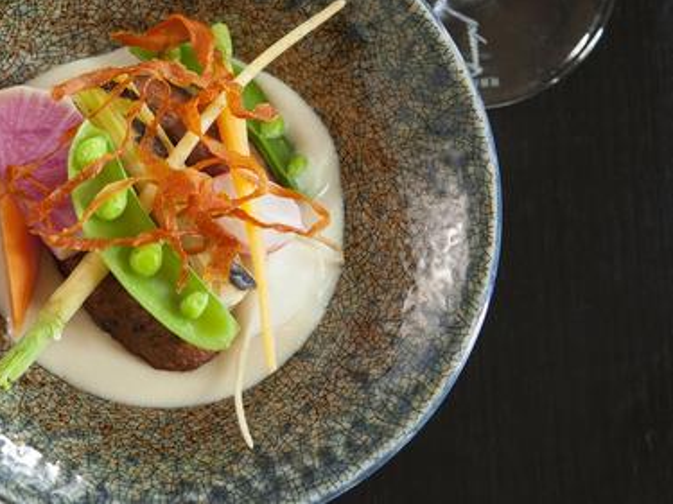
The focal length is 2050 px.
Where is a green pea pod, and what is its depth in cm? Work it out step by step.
Position in the image: (167, 273)
Opposite edges: (70, 144), (216, 350)
Size in pixels = sqrt((216 - 70)^2 + (350 - 144)^2) = 252 px
Actual size: about 6.4 cm
Depth = focal length * actual size / size in pixels = 2050 * 6.4 / 252 = 52.1 cm
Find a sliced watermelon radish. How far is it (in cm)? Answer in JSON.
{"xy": [26, 139], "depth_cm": 53.5}
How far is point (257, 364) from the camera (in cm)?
53.9
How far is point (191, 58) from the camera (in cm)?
54.5
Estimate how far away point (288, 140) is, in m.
0.55
